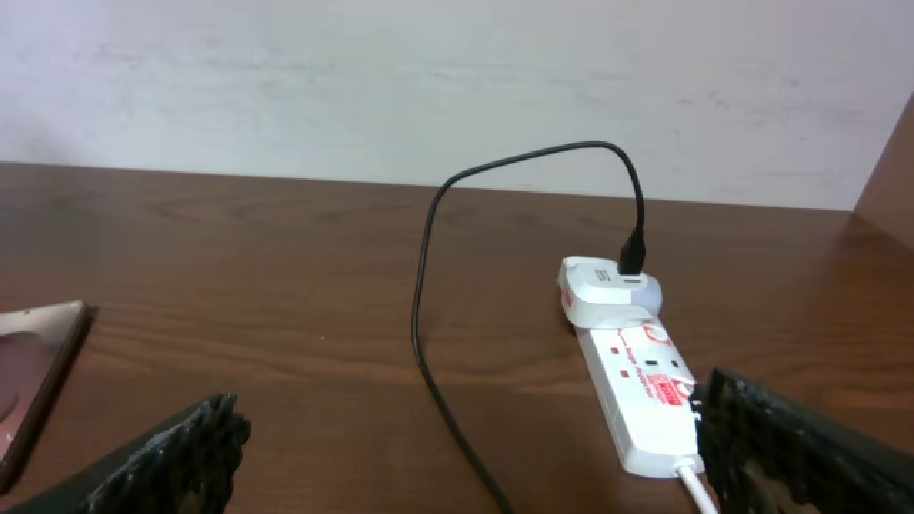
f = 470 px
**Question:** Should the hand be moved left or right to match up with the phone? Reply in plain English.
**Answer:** My answer: left.

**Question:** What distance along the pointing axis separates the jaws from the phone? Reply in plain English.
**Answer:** Approximately 203 millimeters.

